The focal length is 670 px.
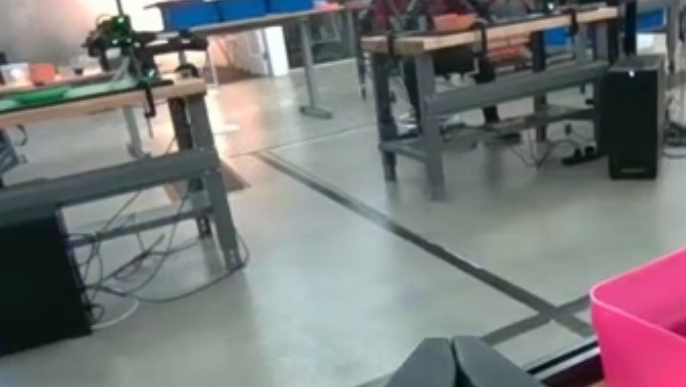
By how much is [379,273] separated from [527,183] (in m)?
1.279

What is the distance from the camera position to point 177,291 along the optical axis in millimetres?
2934

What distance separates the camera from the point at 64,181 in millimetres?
2667

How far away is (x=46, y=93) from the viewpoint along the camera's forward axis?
274.3 centimetres

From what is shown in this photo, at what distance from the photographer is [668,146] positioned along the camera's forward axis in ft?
12.598

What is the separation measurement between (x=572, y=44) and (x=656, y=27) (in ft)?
3.166

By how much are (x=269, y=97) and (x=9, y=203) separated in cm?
367.0

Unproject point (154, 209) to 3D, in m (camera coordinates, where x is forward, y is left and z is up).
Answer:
(3.617, 0.990, -0.096)

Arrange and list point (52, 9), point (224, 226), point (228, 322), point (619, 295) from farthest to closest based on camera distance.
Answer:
point (52, 9)
point (224, 226)
point (228, 322)
point (619, 295)

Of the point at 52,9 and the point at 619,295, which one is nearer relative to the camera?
the point at 619,295

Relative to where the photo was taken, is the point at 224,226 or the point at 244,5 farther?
the point at 244,5

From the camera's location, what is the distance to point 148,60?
9.594 ft

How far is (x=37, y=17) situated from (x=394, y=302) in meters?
3.542

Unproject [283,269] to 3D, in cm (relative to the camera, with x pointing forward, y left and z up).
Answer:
(297.8, 25.8, -34.3)

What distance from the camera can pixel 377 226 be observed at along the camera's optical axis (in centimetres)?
332.3

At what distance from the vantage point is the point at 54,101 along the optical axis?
2594 millimetres

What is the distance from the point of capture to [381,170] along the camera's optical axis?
13.882 ft

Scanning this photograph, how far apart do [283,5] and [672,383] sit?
3.684 m

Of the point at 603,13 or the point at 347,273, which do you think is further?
the point at 603,13

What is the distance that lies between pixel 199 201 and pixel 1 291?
41.30 inches

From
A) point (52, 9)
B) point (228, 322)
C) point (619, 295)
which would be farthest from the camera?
point (52, 9)

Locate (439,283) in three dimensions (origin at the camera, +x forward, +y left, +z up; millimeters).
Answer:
(2582, -383, -358)

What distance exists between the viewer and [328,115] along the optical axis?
5576 millimetres
